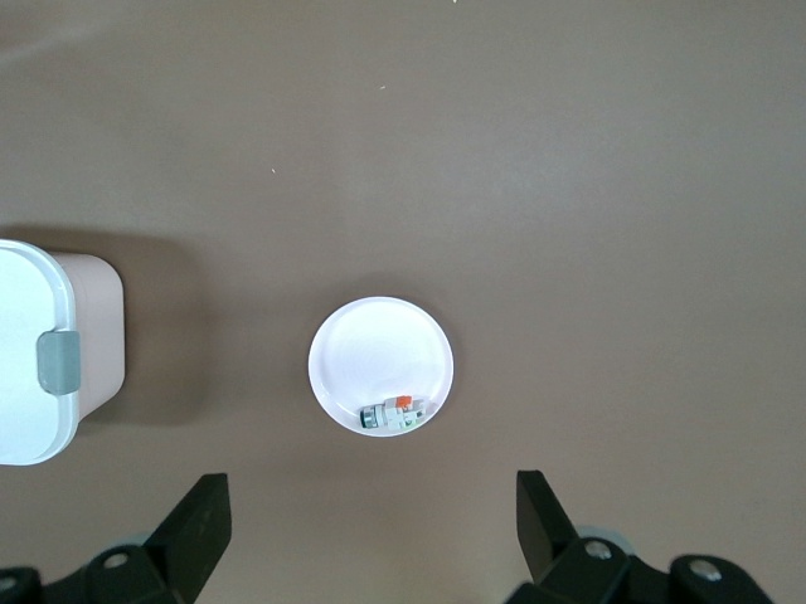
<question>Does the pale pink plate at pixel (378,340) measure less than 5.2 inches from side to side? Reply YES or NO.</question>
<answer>NO.</answer>
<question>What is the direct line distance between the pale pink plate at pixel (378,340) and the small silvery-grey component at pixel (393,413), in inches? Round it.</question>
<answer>Approx. 4 inches.</answer>
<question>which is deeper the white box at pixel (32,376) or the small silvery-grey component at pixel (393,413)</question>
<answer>The small silvery-grey component.</answer>
